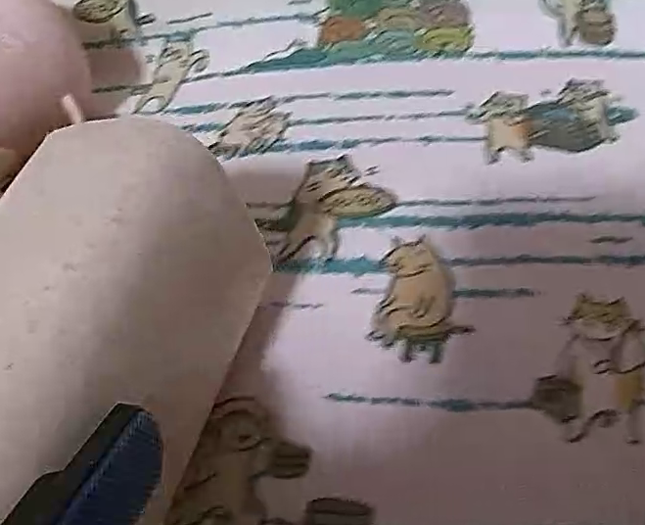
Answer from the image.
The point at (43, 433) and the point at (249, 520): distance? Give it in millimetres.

58mm

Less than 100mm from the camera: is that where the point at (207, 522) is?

no

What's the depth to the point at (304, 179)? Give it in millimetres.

223mm

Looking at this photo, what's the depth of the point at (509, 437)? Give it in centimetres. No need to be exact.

14cm

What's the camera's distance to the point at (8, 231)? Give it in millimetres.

132mm

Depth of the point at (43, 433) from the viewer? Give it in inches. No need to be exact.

4in

